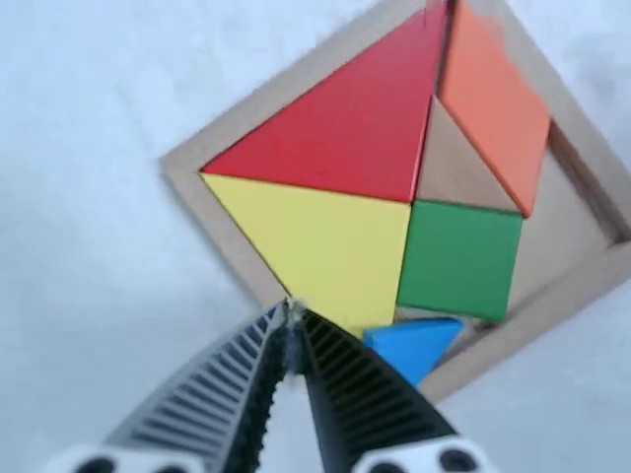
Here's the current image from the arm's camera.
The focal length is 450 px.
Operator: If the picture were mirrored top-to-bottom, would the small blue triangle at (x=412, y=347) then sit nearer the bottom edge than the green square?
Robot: no
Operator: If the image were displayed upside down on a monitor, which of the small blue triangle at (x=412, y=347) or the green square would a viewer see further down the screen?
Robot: the green square
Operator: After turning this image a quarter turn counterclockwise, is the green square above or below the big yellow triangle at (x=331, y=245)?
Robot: above
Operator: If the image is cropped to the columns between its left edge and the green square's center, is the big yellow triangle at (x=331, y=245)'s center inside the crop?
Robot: yes
